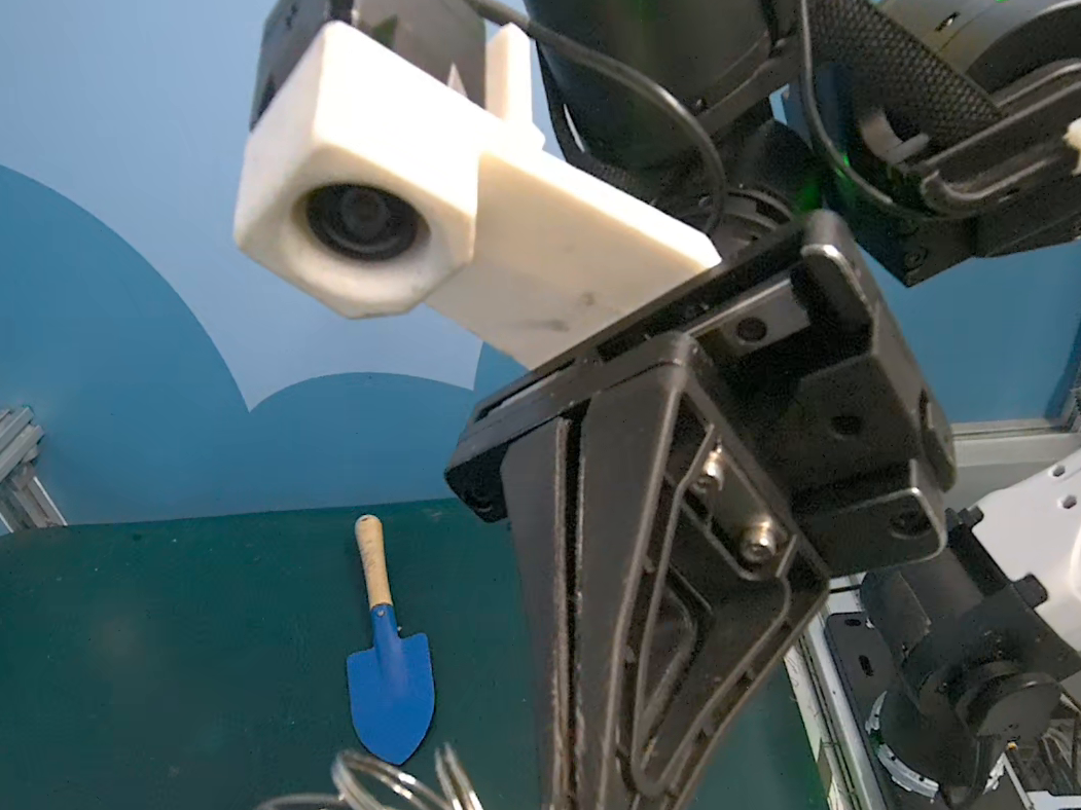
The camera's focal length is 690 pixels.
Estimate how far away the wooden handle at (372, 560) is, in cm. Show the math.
True size ≈ 7.6 cm
Edges: (366, 515), (378, 604)
Apparent size = √((378 - 366)² + (604 - 515)²) = 90 px
Distance from the camera = focal length × true size / apparent size = 690 × 7.6 / 90 = 58.3 cm
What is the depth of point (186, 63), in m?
0.472
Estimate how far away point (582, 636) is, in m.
0.120
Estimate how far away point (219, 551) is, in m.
0.616
